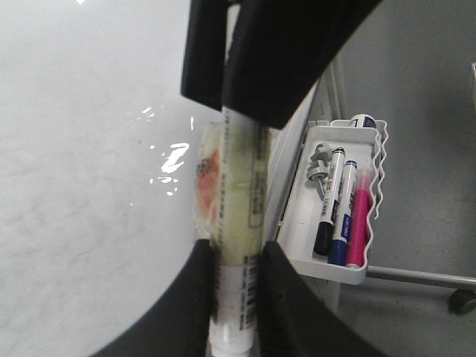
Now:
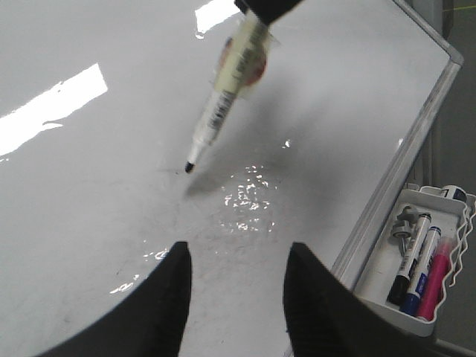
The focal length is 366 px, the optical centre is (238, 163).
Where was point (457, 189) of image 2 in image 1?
[366, 117]
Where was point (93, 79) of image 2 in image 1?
out of view
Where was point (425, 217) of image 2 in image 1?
[339, 152]
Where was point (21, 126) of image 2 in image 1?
out of view
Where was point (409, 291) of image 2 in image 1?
[334, 237]
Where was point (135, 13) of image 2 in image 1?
out of view
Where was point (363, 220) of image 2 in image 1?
hidden
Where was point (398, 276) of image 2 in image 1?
[321, 223]
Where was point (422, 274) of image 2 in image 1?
[345, 215]
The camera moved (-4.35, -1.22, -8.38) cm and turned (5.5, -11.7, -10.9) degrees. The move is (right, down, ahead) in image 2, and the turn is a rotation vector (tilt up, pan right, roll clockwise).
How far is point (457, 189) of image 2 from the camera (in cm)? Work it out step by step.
Same point in image 1: (366, 117)
Lens distortion: small
Without the rotation = (366, 117) rotated by (-5.5, 11.7, 10.9) degrees = (460, 184)
Parallax in y = 184 - 189 = -5 px, too small to triangulate
Estimated depth ~ 61.0 cm
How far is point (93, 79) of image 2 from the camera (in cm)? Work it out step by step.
Same point in image 1: out of view, so can't triangulate
Estimated depth ~ 25.2 cm
